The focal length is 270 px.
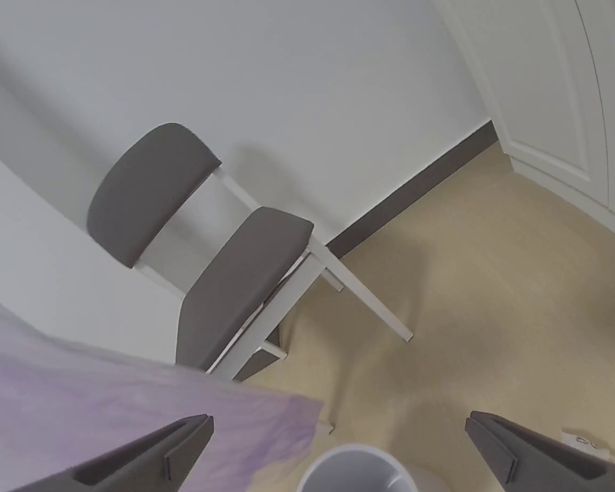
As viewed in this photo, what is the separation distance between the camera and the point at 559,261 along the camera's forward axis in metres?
0.49

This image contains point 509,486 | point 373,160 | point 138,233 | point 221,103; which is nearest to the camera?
point 509,486

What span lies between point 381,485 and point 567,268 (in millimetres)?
646

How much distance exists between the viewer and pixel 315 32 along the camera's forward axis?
0.71 metres

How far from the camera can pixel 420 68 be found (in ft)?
2.55

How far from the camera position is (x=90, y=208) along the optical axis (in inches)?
25.09

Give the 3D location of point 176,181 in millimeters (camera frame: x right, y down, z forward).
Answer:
(-347, -174, 699)

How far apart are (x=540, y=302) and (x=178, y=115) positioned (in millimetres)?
1105

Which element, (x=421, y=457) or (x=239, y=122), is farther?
(x=239, y=122)

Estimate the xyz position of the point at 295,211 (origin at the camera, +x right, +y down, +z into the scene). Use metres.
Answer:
(-0.044, -0.125, 1.003)

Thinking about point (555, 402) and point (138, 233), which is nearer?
point (555, 402)

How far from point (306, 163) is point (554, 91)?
0.72 metres

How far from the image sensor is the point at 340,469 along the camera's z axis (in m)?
0.38

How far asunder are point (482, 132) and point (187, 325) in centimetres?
115.4

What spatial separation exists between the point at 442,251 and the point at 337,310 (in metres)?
0.41

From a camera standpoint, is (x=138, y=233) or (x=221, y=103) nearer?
(x=138, y=233)

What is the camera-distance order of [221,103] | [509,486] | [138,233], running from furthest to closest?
[221,103], [138,233], [509,486]

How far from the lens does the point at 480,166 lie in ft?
2.90

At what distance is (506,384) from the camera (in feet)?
1.38

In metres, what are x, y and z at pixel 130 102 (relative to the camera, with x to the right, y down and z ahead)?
(-0.560, -0.459, 0.753)

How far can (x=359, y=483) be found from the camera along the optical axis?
0.41 m

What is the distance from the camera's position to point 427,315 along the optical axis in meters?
0.67

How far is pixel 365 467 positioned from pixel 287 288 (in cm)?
36.3
